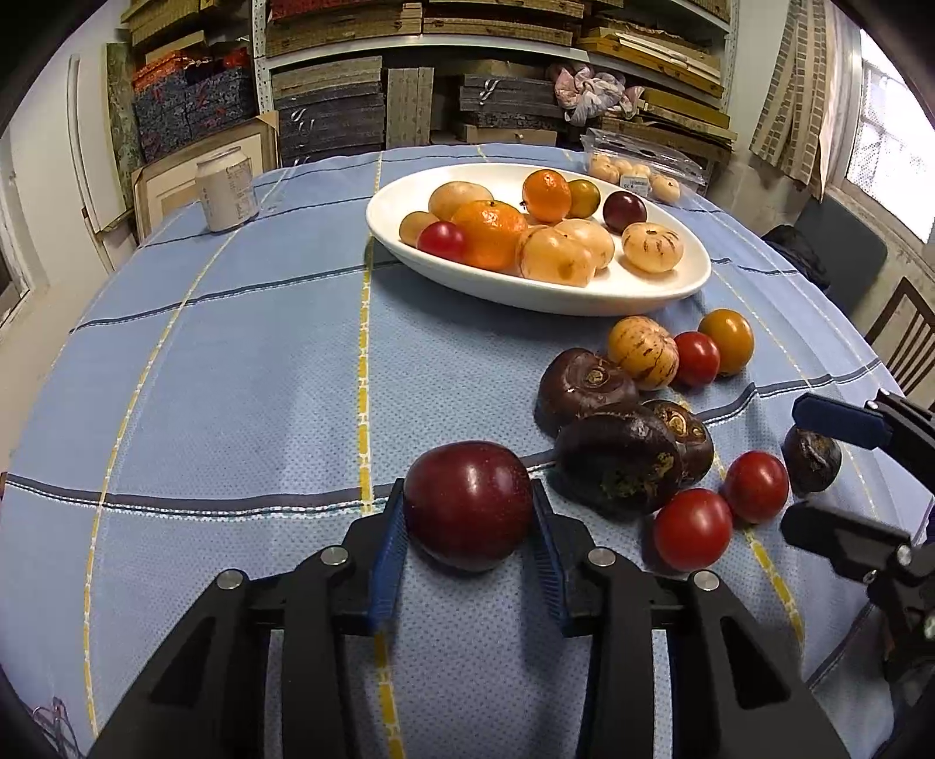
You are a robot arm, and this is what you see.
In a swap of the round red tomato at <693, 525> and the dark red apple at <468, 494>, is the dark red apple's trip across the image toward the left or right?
Right
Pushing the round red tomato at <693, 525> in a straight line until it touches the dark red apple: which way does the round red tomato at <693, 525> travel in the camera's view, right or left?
Left
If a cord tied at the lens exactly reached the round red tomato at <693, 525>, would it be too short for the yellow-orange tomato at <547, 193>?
Yes
